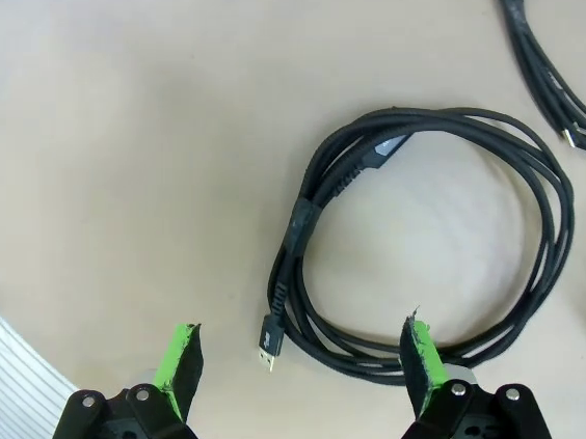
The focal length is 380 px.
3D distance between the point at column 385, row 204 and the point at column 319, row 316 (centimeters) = 8
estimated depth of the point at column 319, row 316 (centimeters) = 22
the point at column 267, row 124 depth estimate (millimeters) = 195
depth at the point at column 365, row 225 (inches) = 8
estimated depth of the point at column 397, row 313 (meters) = 0.22
